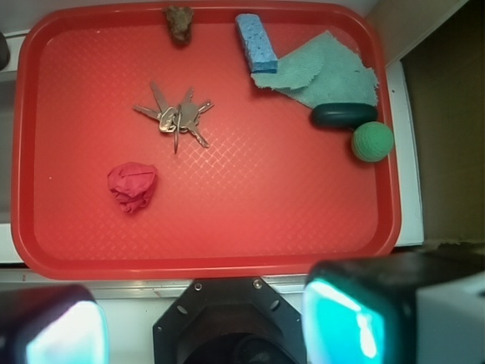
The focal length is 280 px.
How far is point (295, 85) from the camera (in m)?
0.289
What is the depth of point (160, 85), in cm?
30.1
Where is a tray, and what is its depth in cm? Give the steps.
Location: (288, 218)
Edge pixels: (13, 145), (349, 133)
Size in the image = √((349 - 13)² + (145 - 133)²) = 336 px
Physical size ≈ 36.2 cm
Distance from the camera = focal length × physical size / size in the image = 280 × 36.2 / 336 = 30.2 cm
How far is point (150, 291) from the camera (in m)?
0.287
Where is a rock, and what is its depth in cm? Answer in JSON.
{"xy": [178, 22], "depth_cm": 28.8}
